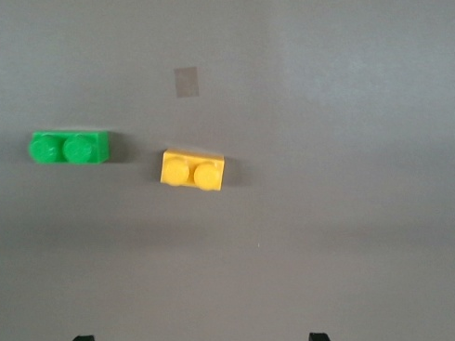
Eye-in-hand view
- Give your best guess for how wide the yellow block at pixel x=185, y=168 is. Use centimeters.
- 3.3 cm
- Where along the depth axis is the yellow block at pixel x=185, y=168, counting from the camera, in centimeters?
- 35.1 cm
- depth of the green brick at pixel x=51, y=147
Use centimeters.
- 33.7 cm
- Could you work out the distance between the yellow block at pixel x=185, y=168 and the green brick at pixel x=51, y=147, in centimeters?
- 12.7 cm
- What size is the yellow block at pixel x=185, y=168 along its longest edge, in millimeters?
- 59 mm
